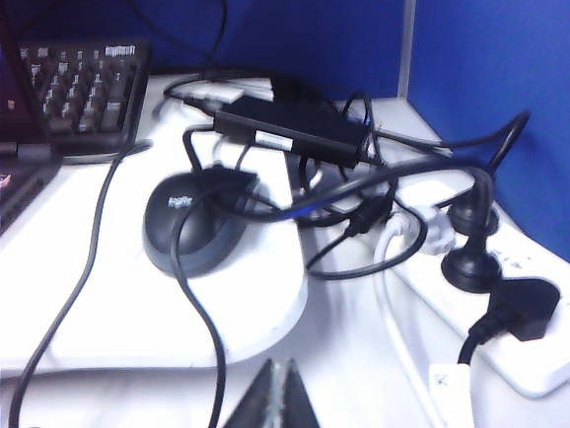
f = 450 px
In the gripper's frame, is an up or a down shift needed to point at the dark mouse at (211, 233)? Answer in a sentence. In the tool frame, the vertical direction toward the dark mouse at (211, 233) is down.
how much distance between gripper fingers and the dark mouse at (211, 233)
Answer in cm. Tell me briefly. Estimated at 16.2 centimetres.
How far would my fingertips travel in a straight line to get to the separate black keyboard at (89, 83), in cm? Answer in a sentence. Distance is 40.8 centimetres.
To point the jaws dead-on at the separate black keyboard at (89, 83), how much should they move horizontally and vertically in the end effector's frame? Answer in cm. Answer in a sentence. It's 21.4 centimetres left and 5.3 centimetres down in the gripper's frame.
